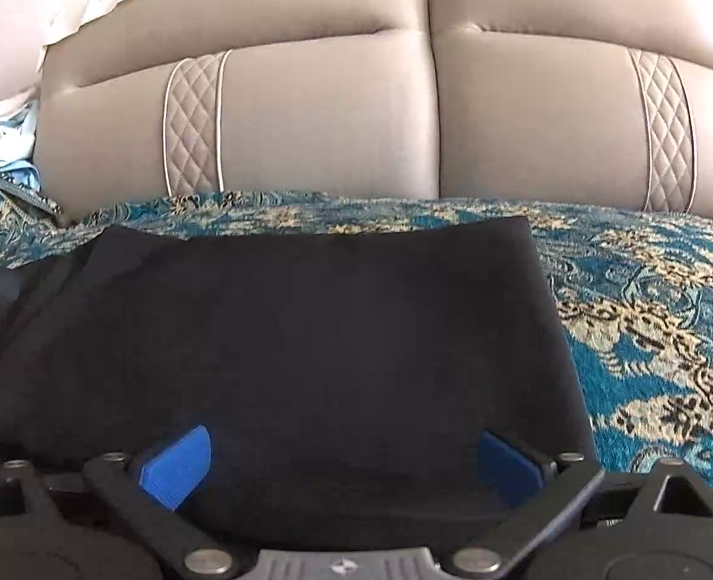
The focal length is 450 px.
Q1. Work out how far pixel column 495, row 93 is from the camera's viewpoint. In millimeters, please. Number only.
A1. 563

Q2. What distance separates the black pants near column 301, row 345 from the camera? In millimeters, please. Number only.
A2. 218

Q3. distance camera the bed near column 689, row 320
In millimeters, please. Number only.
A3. 230

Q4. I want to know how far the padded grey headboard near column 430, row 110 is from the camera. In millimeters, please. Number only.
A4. 584

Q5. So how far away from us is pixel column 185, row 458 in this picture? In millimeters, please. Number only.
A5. 103

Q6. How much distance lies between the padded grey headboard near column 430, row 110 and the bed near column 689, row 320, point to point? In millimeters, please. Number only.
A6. 453

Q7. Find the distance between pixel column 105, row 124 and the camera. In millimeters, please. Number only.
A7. 607

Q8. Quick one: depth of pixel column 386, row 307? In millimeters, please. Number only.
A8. 236

